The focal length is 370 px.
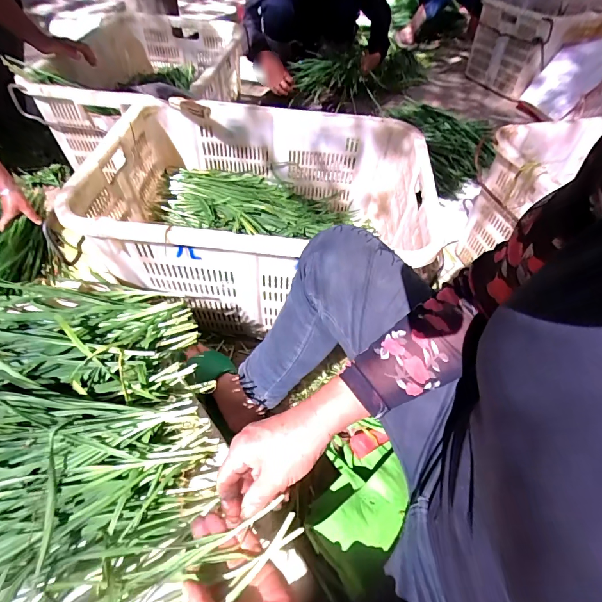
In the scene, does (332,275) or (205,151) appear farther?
(205,151)

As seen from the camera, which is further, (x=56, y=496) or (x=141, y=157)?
(x=141, y=157)

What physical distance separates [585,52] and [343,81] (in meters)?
1.218

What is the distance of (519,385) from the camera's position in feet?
0.596

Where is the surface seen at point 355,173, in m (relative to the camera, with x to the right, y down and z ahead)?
(0.146, -0.338, 0.981)

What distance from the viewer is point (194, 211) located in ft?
2.846

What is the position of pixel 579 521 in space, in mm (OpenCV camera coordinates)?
(106, 84, 140)

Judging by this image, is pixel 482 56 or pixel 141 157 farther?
pixel 482 56

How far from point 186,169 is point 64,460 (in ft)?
2.370

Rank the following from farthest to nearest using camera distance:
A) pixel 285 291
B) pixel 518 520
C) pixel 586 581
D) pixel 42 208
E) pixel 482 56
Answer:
pixel 482 56
pixel 42 208
pixel 285 291
pixel 518 520
pixel 586 581

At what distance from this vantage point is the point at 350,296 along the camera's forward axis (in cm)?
47.3

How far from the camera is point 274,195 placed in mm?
1005

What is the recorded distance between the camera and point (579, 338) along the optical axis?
16.5 cm

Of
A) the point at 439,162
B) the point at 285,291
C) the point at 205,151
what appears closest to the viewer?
the point at 285,291

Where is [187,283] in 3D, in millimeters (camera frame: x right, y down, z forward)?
(-222, -34, 718)

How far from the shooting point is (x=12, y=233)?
0.944 metres

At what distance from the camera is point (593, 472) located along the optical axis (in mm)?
142

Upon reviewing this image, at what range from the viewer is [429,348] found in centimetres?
34.3

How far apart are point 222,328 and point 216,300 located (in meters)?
0.138

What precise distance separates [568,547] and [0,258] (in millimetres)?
1101

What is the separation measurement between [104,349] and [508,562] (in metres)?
0.502

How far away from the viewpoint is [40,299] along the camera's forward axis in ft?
2.081

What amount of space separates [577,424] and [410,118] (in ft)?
5.100
